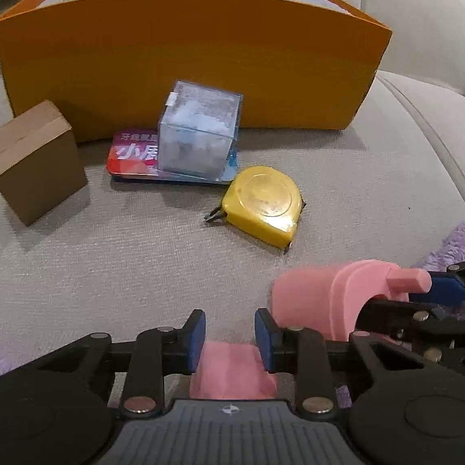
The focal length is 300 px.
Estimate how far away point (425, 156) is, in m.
0.308
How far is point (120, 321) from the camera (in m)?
0.166
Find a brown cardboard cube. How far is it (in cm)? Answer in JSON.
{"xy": [31, 159], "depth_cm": 14.3}
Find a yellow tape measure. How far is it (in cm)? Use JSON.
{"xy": [263, 203], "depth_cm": 20.0}
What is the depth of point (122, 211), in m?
0.199
